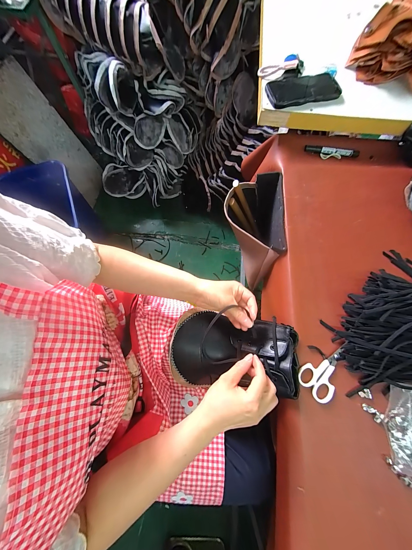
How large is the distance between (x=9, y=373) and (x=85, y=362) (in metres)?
0.068

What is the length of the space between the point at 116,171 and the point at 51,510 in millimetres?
1161

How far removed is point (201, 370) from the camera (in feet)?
1.307

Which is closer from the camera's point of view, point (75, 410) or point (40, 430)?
point (40, 430)

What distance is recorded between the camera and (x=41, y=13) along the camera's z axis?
0.753 metres

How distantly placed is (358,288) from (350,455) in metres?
0.278

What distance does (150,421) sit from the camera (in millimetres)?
374

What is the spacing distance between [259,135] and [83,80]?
0.847 metres

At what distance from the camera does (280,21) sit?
76.3 cm

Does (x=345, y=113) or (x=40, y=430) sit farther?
(x=345, y=113)

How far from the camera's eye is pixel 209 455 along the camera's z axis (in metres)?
0.387

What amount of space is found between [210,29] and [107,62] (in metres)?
0.402

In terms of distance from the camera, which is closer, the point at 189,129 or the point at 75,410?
the point at 75,410

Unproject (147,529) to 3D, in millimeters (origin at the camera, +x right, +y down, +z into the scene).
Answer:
(-237, 1031, 816)

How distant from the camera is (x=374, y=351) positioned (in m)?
0.340

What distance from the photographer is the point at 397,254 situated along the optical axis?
0.411 metres

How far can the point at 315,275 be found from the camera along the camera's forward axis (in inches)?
16.25

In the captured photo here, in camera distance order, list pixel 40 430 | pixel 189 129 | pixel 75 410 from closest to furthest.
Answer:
pixel 40 430 → pixel 75 410 → pixel 189 129

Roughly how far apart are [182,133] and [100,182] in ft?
1.992

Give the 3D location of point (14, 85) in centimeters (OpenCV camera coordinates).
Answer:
(-75.3, -74.3, 79.0)

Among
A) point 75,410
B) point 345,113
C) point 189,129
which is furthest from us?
point 189,129

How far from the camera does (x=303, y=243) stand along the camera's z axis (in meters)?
0.425

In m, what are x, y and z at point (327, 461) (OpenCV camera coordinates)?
(0.191, 0.293, 0.317)
